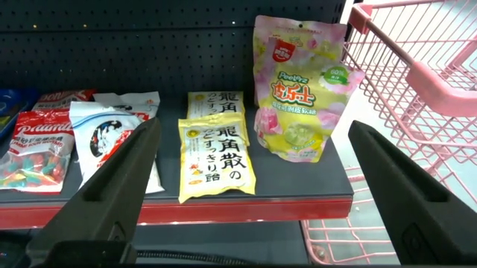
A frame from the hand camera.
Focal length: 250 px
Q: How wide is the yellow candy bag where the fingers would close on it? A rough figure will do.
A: I'd put it at 12 centimeters.
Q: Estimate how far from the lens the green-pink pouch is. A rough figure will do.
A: 37 centimeters or so.
